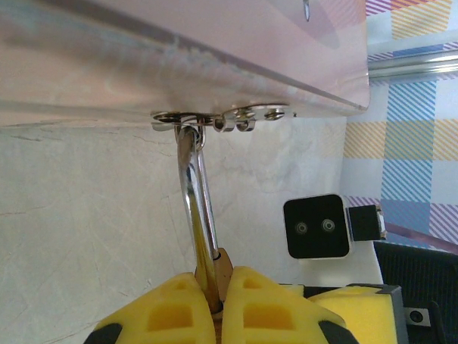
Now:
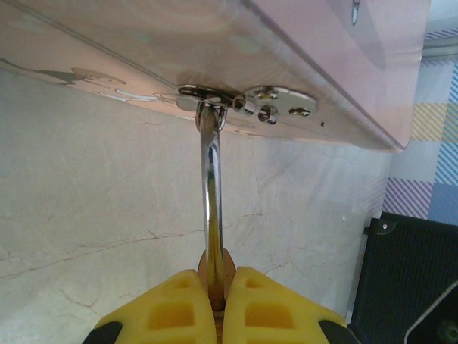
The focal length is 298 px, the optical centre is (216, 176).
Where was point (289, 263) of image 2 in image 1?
hidden
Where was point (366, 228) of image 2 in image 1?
hidden
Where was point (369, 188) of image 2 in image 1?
hidden
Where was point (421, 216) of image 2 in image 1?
hidden
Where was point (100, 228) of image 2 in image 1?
out of view
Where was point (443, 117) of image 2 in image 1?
[384, 135]
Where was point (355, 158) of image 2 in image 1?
[300, 188]
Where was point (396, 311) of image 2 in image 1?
hidden
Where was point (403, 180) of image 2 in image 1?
[352, 198]
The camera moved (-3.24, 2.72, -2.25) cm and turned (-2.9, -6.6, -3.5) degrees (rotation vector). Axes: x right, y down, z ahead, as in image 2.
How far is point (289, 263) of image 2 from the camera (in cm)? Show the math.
Match in image 1: hidden, so can't triangulate
Depth ≈ 27.2 cm
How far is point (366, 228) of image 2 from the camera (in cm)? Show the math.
Match in image 1: hidden, so can't triangulate
Depth ≈ 48.9 cm
